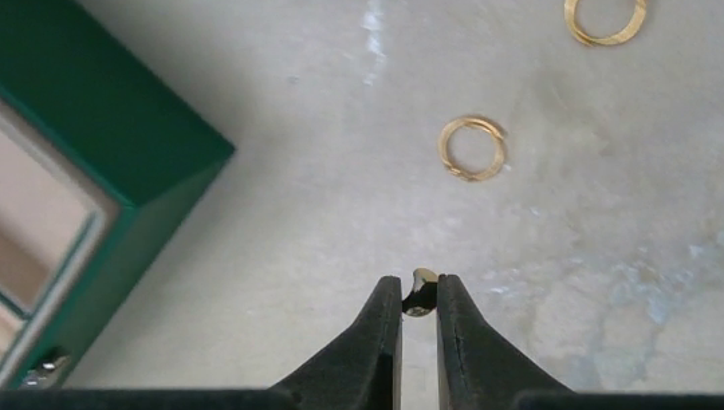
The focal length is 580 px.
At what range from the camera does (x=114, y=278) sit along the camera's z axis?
0.751 feet

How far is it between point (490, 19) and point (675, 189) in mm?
81

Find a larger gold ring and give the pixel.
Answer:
[573, 12]

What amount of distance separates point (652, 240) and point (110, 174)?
0.174m

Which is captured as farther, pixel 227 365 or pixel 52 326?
pixel 227 365

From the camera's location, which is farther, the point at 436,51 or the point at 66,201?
the point at 66,201

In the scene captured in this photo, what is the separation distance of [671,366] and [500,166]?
99 mm

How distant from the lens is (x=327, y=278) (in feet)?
0.784

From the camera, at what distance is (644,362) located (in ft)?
0.672

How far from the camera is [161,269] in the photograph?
0.880 feet

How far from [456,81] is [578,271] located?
0.080 meters

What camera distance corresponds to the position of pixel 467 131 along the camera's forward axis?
0.643ft

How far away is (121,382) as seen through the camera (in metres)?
0.309

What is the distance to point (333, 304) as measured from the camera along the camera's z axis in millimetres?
243

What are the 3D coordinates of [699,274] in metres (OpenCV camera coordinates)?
(0.115, 0.023, 0.186)

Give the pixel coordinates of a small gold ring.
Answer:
(447, 152)

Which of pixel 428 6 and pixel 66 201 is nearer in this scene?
pixel 428 6

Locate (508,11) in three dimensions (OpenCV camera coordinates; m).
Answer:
(0.045, -0.059, 0.177)

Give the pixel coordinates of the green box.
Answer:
[48,85]

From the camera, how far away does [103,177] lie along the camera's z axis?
18.1 centimetres
